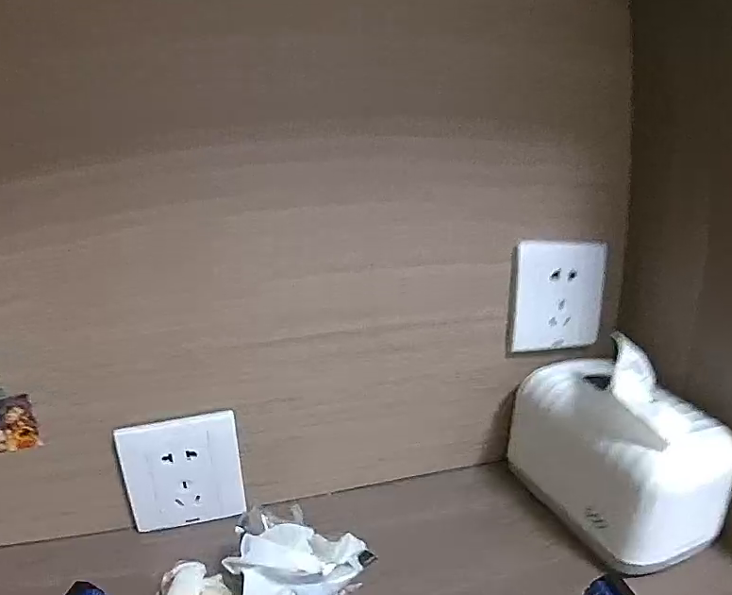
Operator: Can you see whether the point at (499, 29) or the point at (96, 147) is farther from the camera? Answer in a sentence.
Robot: The point at (499, 29) is more distant.
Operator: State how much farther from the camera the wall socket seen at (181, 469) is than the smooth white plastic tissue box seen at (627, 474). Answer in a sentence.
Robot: That's about 59mm.
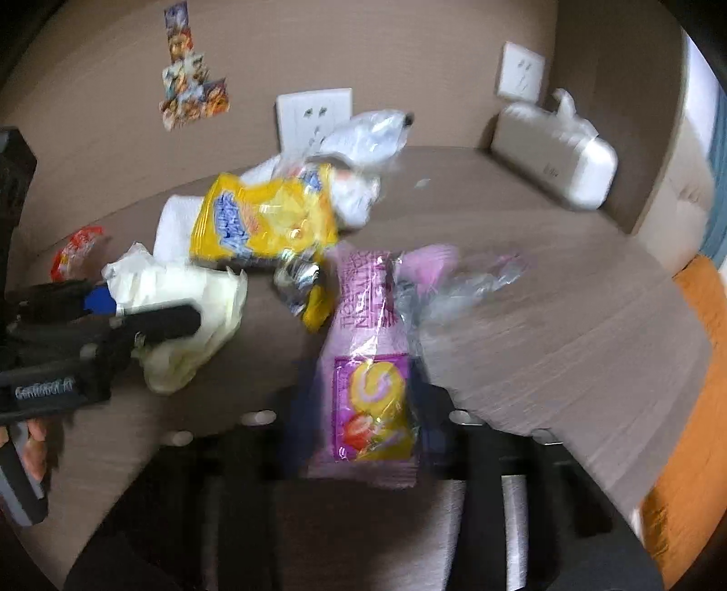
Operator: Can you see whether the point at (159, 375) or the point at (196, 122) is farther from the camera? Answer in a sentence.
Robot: The point at (196, 122) is more distant.
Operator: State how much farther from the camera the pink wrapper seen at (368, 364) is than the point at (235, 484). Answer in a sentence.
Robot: That's about 52mm.
